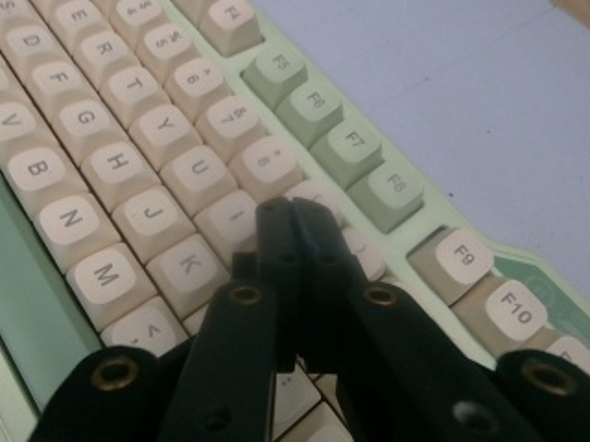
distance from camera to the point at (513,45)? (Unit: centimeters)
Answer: Close to 25.5 centimeters.
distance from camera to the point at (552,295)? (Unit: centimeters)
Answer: Close to 12.9 centimeters.
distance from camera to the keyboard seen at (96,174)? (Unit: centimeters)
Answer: Close to 10.9 centimeters.
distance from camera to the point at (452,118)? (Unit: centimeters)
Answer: Close to 20.8 centimeters.
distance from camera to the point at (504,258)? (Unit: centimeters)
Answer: Close to 13.3 centimeters.
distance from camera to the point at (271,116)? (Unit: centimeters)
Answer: Close to 13.6 centimeters.
